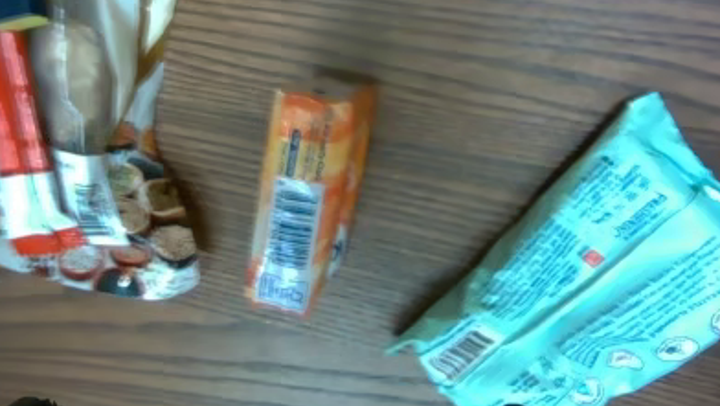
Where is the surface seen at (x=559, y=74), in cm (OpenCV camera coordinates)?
(6.7, -4.4, 21.7)

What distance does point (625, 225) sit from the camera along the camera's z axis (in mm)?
204

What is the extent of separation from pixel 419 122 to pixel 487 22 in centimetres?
4.1

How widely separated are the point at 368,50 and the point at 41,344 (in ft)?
0.714

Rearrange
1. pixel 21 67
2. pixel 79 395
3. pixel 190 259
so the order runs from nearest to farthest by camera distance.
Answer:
1. pixel 21 67
2. pixel 190 259
3. pixel 79 395

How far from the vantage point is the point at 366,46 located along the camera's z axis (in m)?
0.223

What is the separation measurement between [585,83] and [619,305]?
7.6cm

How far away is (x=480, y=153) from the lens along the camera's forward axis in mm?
228

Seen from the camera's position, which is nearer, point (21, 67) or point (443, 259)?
point (21, 67)

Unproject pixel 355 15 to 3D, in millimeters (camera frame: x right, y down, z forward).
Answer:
(-2, -68, 221)

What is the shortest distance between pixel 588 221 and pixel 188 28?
162mm

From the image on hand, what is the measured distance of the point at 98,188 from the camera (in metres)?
0.217

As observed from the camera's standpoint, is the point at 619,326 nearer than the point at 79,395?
Yes

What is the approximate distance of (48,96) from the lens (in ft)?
0.679

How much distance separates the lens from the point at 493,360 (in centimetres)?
22.7

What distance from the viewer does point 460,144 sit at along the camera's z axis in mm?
228

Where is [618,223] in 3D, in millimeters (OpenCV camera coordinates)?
(82, 7, 204)

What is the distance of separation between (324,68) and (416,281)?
0.301 feet

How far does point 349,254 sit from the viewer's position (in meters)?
0.246

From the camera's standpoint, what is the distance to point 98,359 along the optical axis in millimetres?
280

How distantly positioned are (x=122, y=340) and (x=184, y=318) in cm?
3.8

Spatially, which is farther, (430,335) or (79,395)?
(79,395)

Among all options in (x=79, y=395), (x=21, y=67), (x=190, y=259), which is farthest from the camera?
(x=79, y=395)
